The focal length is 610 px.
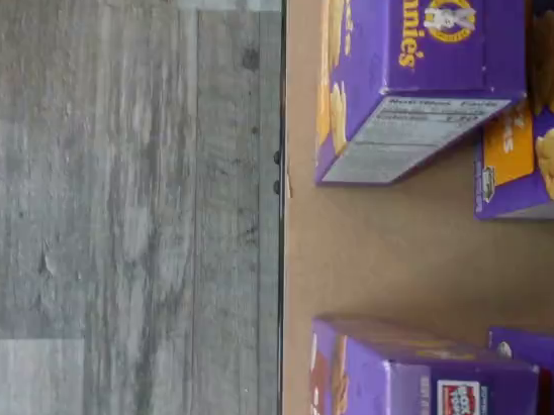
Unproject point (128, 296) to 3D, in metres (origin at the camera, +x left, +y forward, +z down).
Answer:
(0.107, 0.444, 0.064)

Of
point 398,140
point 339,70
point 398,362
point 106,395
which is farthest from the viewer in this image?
point 106,395

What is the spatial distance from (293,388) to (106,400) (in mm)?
145

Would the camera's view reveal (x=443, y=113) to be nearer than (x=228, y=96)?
Yes

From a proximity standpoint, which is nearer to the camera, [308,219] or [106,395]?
[308,219]

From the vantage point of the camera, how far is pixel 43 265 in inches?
17.46

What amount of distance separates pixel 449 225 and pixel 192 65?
0.225 meters

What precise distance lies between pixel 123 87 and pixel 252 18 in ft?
0.365

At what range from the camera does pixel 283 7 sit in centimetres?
42.2

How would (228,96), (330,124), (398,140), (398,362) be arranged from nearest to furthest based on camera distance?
(398,362) < (398,140) < (330,124) < (228,96)

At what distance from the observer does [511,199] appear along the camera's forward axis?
33.9cm

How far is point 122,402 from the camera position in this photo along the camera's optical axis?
0.435 meters

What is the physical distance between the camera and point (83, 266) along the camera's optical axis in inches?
17.50

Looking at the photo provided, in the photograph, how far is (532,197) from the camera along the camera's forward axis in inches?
12.36

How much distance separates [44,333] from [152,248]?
0.310ft

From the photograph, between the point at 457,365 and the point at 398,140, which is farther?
the point at 398,140

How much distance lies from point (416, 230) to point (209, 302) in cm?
15.9

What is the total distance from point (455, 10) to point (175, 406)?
13.48 inches

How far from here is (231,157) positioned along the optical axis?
0.460 metres

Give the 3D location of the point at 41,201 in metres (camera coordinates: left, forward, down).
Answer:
(0.171, 0.449, -0.004)

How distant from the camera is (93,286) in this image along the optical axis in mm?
443

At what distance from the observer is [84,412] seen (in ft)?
1.421

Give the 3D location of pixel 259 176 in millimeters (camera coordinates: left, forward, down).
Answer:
(13, 459, -24)
